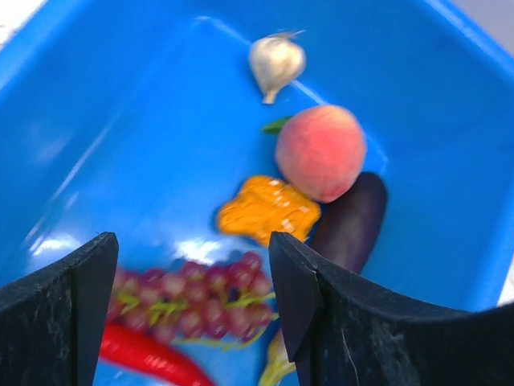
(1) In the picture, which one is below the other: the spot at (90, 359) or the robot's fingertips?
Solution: the spot at (90, 359)
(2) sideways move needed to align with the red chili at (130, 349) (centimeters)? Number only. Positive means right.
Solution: -4.8
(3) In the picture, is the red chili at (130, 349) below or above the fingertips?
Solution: below
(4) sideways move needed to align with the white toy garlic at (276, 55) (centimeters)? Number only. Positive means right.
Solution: 6.5
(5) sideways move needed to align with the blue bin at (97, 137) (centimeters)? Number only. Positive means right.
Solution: -8.2
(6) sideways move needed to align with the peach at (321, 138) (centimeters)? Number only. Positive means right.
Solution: 9.3
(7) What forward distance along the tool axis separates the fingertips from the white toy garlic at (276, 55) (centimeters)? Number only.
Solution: 19.2
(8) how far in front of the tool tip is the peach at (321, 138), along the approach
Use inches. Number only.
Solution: 4.7
